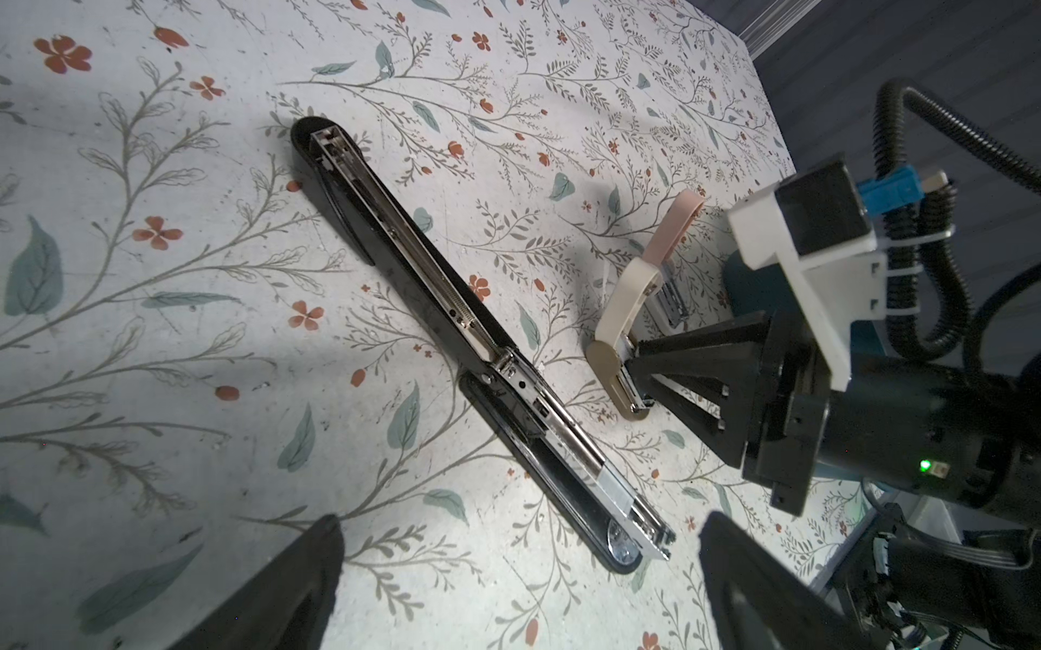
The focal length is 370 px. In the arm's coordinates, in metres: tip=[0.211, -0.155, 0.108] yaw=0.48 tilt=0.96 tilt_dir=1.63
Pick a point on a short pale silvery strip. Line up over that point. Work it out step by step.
Short pale silvery strip: at (610, 488)
Spot straight below the gripper: (413, 512)
Offset right in the picture ≈ 0.098 m
Offset up in the picture ≈ 0.009 m
Picture right, in the arm's axes = (cos(yaw), sin(yaw)) = (cos(0.48), sin(0.48)) = (0.887, 0.462)
Picture up, in the arm's axes = (-sin(yaw), cos(yaw)) = (-0.462, 0.887)
Move = offset right × picture right + offset up × picture up = 0.098 × (0.887, 0.462) + 0.009 × (-0.462, 0.887) = (0.083, 0.053) m
Target = tip + move = (0.211, -0.155) + (0.083, 0.053) = (0.294, -0.102) m
Length of the move = √(0.083² + 0.053²) = 0.098 m
Already lined up (within 0.02 m)? 0.098 ≥ 0.02, so no
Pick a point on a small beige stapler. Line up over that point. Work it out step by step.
Small beige stapler: at (618, 315)
Spot straight below the gripper: (413, 512)
Offset right in the picture ≈ 0.104 m
Offset up in the picture ≈ 0.100 m
Picture right, in the arm's axes = (cos(yaw), sin(yaw)) = (cos(0.48), sin(0.48)) = (0.887, 0.462)
Picture up, in the arm's axes = (-sin(yaw), cos(yaw)) = (-0.462, 0.887)
Move = offset right × picture right + offset up × picture up = 0.104 × (0.887, 0.462) + 0.100 × (-0.462, 0.887) = (0.046, 0.137) m
Target = tip + move = (0.211, -0.155) + (0.046, 0.137) = (0.257, -0.018) m
Length of the move = √(0.046² + 0.137²) = 0.145 m
Already lined up (within 0.02 m)? 0.145 ≥ 0.02, so no
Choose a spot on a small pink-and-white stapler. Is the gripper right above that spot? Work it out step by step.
Small pink-and-white stapler: at (673, 226)
Spot straight below the gripper: (413, 512)
Offset right in the picture ≈ 0.156 m
Offset up in the picture ≈ 0.171 m
Picture right, in the arm's axes = (cos(yaw), sin(yaw)) = (cos(0.48), sin(0.48)) = (0.887, 0.462)
Picture up, in the arm's axes = (-sin(yaw), cos(yaw)) = (-0.462, 0.887)
Move = offset right × picture right + offset up × picture up = 0.156 × (0.887, 0.462) + 0.171 × (-0.462, 0.887) = (0.059, 0.224) m
Target = tip + move = (0.211, -0.155) + (0.059, 0.224) = (0.270, 0.069) m
Length of the move = √(0.059² + 0.224²) = 0.232 m
Lined up (within 0.02 m)? 0.232 ≥ 0.02, so no
